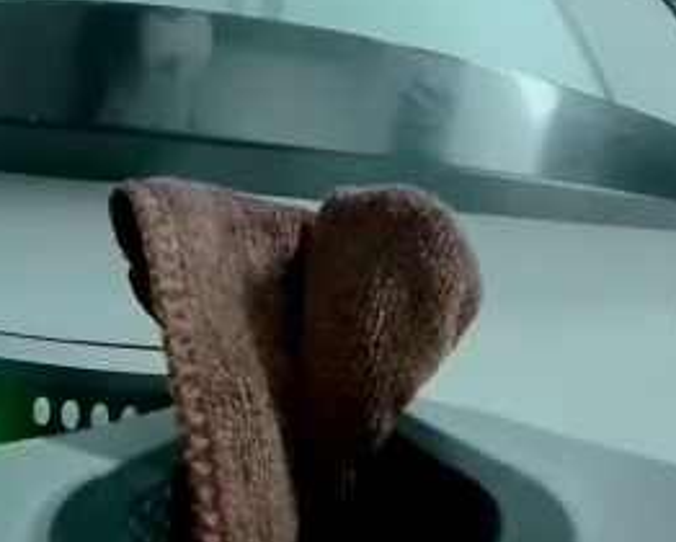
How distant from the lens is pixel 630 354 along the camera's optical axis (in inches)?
8.52

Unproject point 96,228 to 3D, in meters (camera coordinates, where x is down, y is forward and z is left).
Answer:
(-0.014, 0.146, 0.101)

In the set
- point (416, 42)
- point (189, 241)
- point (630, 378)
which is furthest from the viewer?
point (416, 42)

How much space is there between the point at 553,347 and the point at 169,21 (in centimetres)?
25.7

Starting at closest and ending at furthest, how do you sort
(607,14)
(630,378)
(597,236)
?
1. (630,378)
2. (597,236)
3. (607,14)

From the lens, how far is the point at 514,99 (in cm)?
20.7

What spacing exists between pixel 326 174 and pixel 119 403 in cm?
12.0

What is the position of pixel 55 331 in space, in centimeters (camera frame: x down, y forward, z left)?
(2.8, 13.1, 10.7)

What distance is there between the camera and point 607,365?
0.208 metres

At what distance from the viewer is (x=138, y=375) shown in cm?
11.6

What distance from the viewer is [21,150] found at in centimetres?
12.8

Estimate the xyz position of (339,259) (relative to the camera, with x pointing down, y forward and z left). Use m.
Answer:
(-0.002, 0.077, 0.000)

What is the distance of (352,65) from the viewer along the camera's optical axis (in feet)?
0.574

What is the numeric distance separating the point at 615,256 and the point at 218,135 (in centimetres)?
26.1

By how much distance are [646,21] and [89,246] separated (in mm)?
982

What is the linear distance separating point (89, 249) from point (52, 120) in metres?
0.054

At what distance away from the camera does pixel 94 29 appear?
5.34 inches

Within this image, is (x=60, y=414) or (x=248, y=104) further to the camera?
(x=248, y=104)

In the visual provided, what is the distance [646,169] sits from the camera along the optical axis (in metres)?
0.237

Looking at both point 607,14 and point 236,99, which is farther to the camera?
point 607,14

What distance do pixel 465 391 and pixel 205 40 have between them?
202mm

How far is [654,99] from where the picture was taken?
17.67 inches

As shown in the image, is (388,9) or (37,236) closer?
(37,236)
